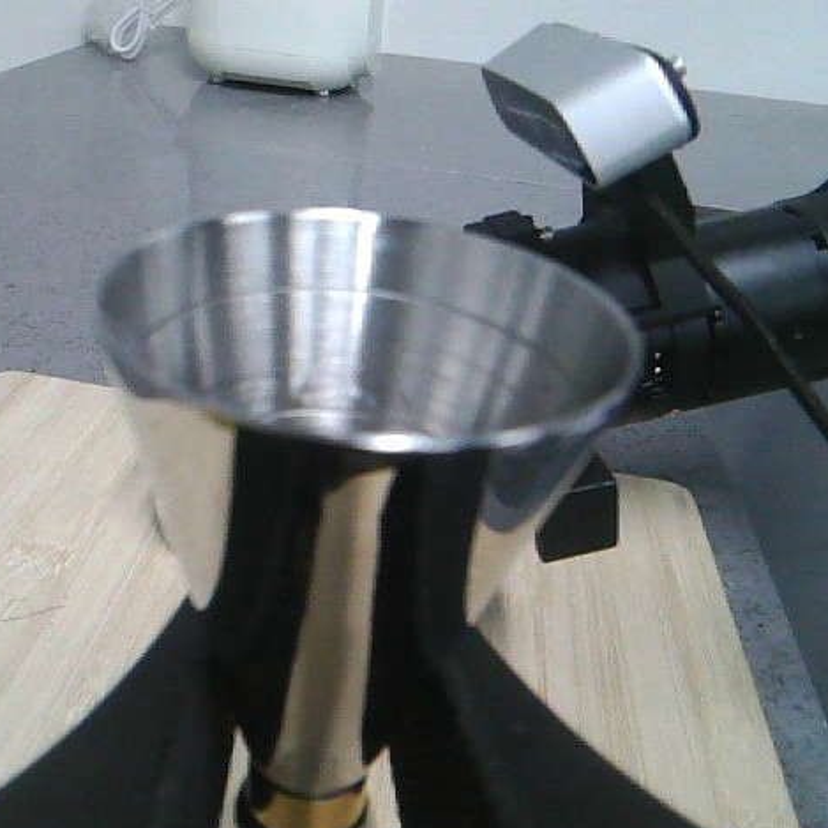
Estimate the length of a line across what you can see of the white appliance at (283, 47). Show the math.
Real size ≈ 20.0 cm
Endpoints: (188, 47), (373, 47)
Size in pixels = 373 - 188 = 185 px
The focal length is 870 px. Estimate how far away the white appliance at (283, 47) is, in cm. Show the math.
Depth = focal length · real size / size in pixels = 870 · 20.0 / 185 = 94.1 cm
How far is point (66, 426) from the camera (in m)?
0.328
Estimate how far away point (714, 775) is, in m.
0.220
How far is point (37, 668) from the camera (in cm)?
23.1
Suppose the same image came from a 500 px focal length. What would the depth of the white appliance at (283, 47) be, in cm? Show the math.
Depth = focal length · real size / size in pixels = 500 · 20.0 / 185 = 54.1 cm
